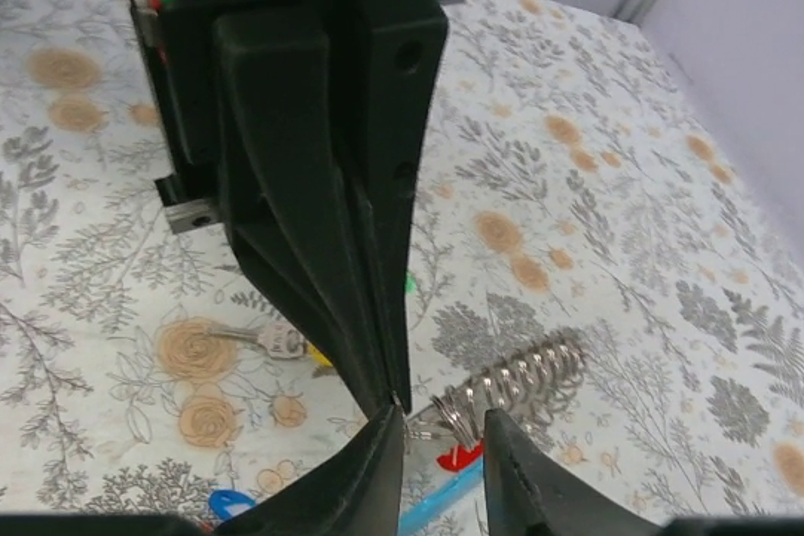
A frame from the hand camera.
What is the projected distance from the fingertips to the red tag located at column 445, row 461 along the approach direction? Report lengths in cm. Round it. Use a full sentence.
Counting only the direction the gripper points, the red tag located at column 445, row 461 is ahead of the jaw tips by 8 cm.
